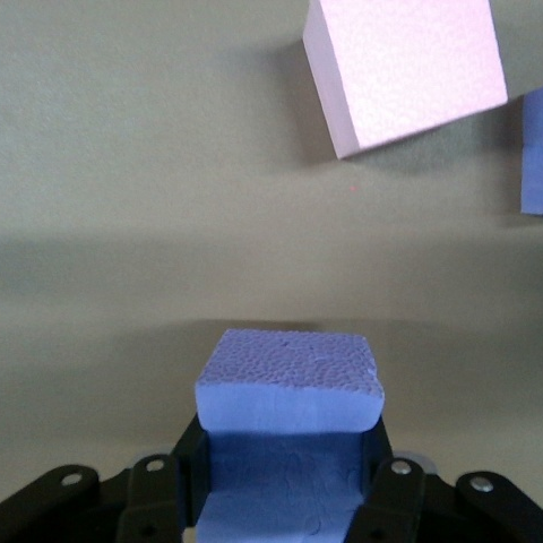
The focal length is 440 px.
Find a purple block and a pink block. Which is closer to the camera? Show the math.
Purple block: at (282, 384), depth ≈ 13.1 cm
Pink block: at (402, 68), depth ≈ 15.6 cm
Depths: 13.1 < 15.6
Answer: purple block
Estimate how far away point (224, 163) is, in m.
0.22
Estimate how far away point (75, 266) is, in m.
0.22
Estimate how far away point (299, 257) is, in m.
0.23
